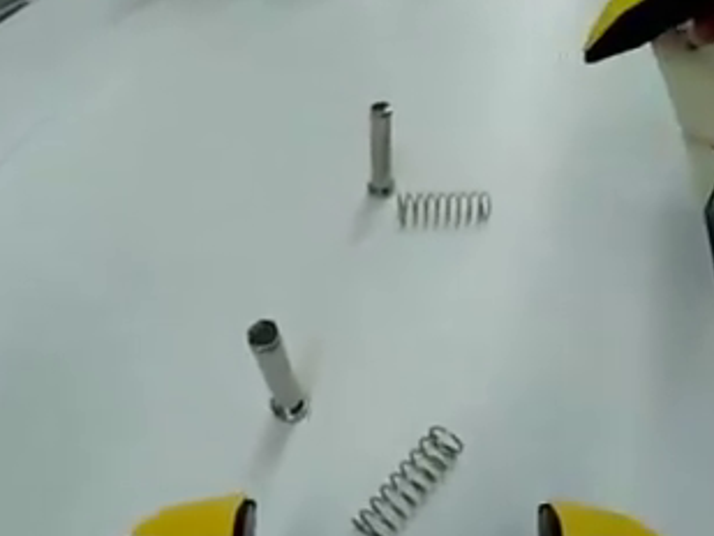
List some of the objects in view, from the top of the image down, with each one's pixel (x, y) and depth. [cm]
- silver metal pin: [380, 183], 28.3 cm
- metal spring: [414, 209], 28.1 cm
- silver metal pin: [289, 403], 19.3 cm

